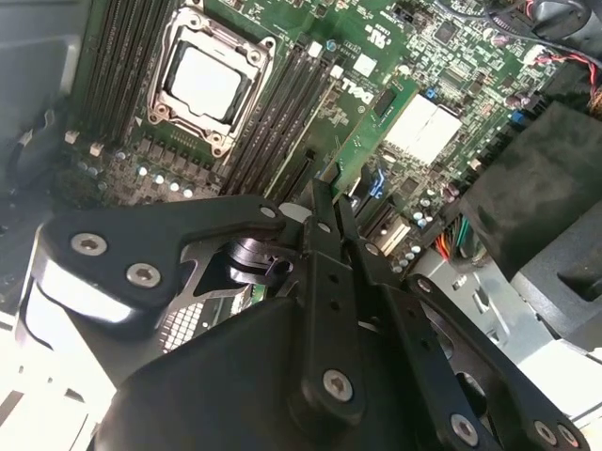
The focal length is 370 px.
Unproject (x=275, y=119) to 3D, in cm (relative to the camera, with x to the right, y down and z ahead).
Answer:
(-1.9, -8.0, 28.9)

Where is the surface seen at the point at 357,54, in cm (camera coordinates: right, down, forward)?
(4.2, -12.1, 26.5)

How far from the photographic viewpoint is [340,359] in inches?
2.80

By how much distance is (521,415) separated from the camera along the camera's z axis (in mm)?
83

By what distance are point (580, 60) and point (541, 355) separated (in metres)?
0.181

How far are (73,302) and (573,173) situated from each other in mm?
248

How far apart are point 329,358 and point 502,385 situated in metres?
0.052

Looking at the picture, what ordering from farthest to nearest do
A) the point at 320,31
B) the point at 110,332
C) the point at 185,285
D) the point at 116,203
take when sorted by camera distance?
the point at 116,203
the point at 320,31
the point at 185,285
the point at 110,332

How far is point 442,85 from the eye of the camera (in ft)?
0.895

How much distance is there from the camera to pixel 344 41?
0.261 m

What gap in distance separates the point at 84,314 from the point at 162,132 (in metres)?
0.257

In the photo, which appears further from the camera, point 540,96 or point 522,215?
point 540,96

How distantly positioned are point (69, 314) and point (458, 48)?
11.12 inches

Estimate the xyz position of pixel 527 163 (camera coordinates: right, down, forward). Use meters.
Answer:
(0.151, -0.040, 0.245)

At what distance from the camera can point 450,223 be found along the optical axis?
307 millimetres

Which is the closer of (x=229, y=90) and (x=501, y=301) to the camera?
(x=501, y=301)

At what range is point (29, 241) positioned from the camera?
0.266 m

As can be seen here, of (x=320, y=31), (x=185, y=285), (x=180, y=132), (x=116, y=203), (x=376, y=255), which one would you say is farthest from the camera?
(x=116, y=203)

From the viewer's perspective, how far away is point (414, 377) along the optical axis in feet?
0.248

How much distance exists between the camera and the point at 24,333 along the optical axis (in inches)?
3.19

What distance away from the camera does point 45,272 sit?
0.070 metres

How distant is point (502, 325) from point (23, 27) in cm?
33.9
